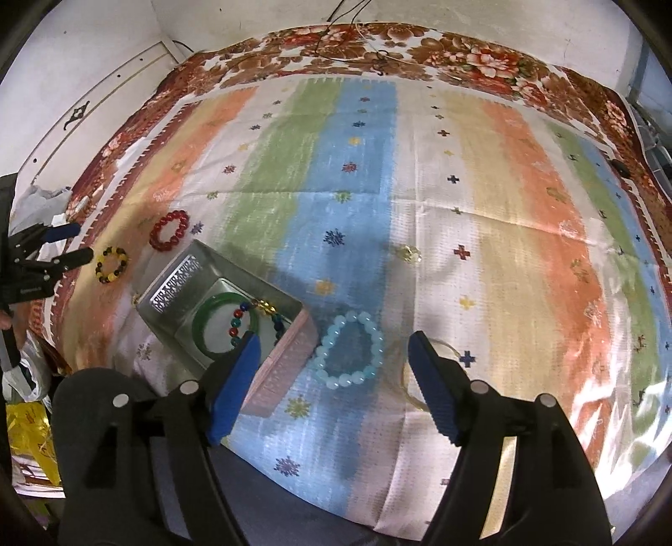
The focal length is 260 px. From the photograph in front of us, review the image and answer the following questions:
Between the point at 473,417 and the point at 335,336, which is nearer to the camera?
the point at 473,417

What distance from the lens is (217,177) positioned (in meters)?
0.357

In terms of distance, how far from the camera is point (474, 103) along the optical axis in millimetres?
420

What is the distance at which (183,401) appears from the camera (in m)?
0.064

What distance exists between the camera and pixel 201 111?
0.510m

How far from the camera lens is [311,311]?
244mm

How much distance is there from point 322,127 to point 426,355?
41.1cm

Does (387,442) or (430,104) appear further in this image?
(430,104)

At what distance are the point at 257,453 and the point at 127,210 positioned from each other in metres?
0.467

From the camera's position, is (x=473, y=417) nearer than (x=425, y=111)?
Yes

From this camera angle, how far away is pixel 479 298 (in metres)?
0.233

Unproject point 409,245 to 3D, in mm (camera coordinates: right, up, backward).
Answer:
(79, 28, -269)

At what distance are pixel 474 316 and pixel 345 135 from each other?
0.322 metres

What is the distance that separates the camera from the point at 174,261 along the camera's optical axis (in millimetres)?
211

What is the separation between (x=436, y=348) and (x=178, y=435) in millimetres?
213

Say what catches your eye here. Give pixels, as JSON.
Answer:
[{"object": "green bangle", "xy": [210, 309]}, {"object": "thin gold bangle", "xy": [409, 397]}, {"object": "pale blue bead bracelet", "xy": [349, 351]}, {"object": "yellow-and-black bead bracelet", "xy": [111, 265]}, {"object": "multicoloured bead bracelet", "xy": [235, 324]}, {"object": "red bead bracelet", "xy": [170, 231]}]

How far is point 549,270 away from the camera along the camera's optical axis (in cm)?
23.5

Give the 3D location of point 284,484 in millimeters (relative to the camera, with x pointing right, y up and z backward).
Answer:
(-45, -188, -167)
